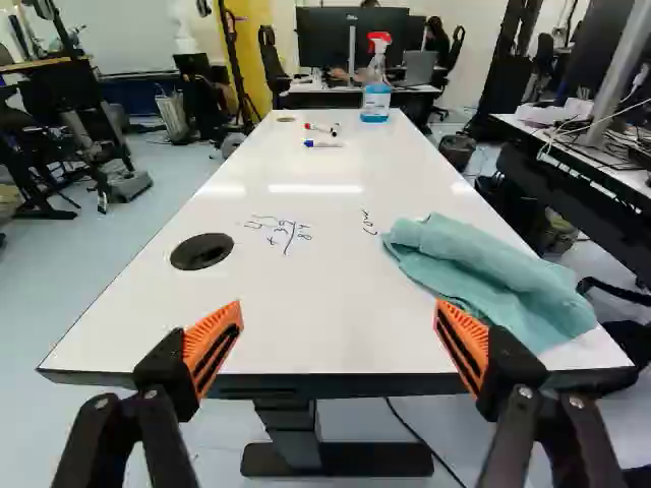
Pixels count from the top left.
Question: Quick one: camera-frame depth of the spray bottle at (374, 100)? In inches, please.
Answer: That's 35.4 inches.

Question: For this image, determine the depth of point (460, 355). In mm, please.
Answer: I'd estimate 141 millimetres.

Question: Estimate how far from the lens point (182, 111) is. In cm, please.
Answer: I'd say 309.9 centimetres.

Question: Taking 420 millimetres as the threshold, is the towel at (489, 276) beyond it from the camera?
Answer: no

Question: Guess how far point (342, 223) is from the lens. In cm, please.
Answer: It's 42.7 centimetres away.

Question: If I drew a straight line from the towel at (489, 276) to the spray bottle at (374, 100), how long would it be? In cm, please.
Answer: Approximately 85.7 centimetres.

